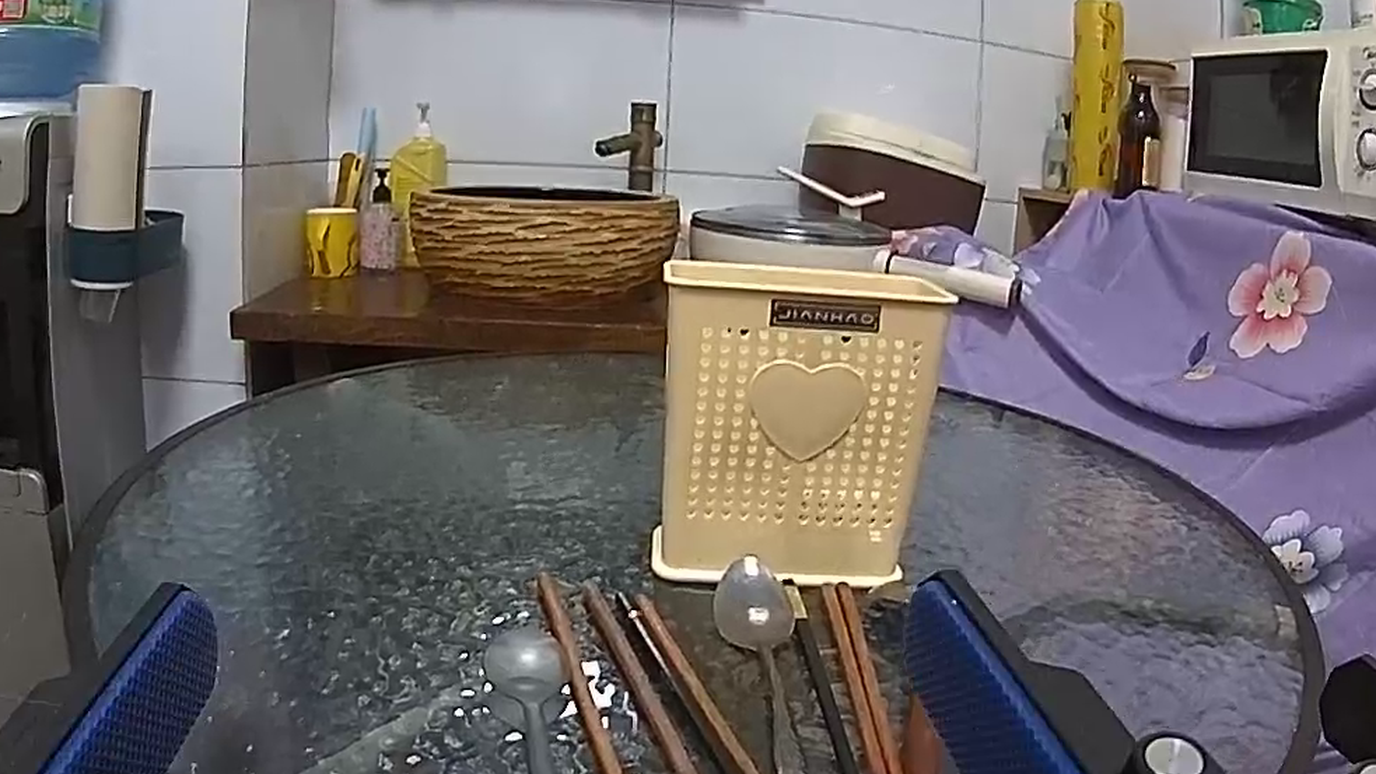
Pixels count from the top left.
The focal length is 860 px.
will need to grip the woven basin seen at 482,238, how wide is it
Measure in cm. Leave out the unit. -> 13.8
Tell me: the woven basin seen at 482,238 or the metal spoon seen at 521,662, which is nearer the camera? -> metal spoon
